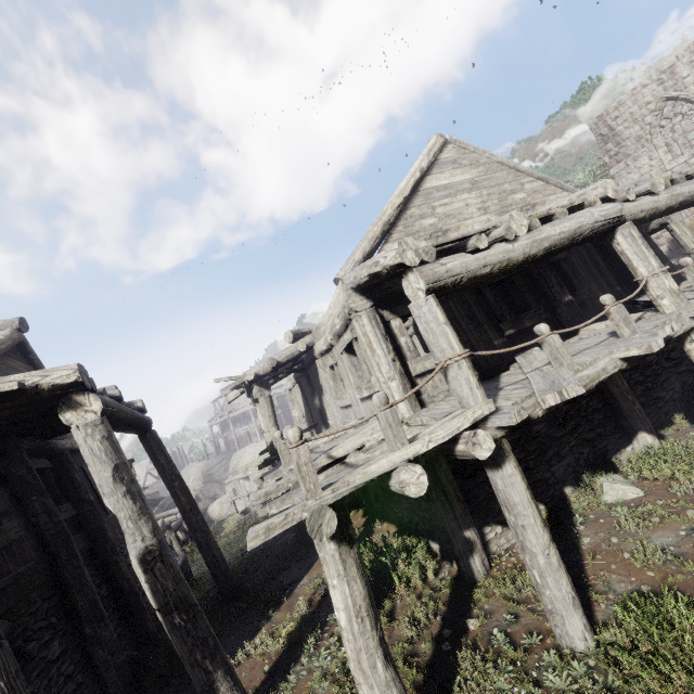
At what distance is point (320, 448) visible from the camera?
766cm

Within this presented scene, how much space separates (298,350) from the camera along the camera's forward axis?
439 inches

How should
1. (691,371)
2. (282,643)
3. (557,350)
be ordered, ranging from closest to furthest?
(557,350), (282,643), (691,371)

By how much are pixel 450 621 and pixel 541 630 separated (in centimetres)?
130

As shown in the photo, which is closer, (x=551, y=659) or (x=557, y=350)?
(x=551, y=659)

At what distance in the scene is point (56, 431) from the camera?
8.38 meters

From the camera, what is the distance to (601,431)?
7.55 metres

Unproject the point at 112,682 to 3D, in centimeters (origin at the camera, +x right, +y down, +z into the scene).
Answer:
(-417, 596, 616)

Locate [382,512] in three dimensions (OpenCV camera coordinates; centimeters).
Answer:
(101, 472, 991)

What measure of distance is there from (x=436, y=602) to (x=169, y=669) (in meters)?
5.13

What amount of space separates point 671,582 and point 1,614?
29.5ft

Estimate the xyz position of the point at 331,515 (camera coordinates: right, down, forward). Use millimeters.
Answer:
(-157, 1685, 3467)

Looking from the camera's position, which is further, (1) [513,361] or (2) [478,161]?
(2) [478,161]

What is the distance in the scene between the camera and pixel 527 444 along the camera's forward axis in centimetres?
698

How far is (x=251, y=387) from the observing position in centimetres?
1280

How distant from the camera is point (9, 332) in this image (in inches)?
338

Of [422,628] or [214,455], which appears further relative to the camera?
[214,455]

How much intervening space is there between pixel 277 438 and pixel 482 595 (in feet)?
15.0

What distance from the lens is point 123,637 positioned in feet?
24.8

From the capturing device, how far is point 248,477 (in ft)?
98.8

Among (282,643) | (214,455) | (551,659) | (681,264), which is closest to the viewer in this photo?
(551,659)

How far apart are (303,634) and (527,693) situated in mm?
3717

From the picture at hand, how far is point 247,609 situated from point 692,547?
315 inches
